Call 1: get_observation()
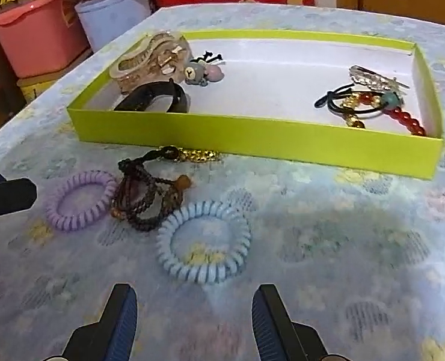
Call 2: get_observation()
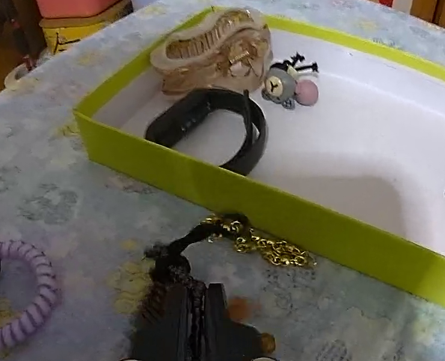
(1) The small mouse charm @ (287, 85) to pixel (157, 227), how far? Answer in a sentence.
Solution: Taking depth into account, the small mouse charm @ (287, 85) and pixel (157, 227) are 11.1cm apart.
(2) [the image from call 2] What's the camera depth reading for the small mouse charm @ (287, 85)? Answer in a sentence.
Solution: The small mouse charm @ (287, 85) appears at a camera distance of 20.7cm.
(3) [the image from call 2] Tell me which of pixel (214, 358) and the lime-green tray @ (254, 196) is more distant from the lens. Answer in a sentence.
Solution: Comparing how far pixel (214, 358) and the lime-green tray @ (254, 196) are from the camera, the farther is the lime-green tray @ (254, 196).
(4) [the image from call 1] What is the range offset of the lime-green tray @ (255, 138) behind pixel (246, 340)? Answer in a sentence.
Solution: Seen from the camera, the lime-green tray @ (255, 138) lies further off than pixel (246, 340) by about 8.0cm.
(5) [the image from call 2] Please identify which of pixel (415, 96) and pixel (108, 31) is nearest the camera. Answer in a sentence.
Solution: For pixel (415, 96) versus pixel (108, 31), closer to the camera is pixel (415, 96).
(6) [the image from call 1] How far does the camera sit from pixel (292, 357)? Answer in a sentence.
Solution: From the look of it, pixel (292, 357) is 7.9cm from the camera.
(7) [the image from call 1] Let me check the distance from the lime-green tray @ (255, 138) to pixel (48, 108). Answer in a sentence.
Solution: The distance from the lime-green tray @ (255, 138) to pixel (48, 108) is 24.3cm.
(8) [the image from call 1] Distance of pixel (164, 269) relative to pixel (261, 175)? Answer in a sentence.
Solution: The distance of pixel (261, 175) from pixel (164, 269) is about 8.9cm.
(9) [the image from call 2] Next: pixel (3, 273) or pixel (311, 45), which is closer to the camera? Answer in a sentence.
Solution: Between pixel (3, 273) and pixel (311, 45), the lens is nearest to pixel (3, 273).
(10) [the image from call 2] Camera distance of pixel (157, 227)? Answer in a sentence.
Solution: From where the picture was taken, pixel (157, 227) is about 16.3cm away.
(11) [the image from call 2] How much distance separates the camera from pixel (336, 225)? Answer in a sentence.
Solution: The distance from the camera to pixel (336, 225) comes out to 13.1cm.
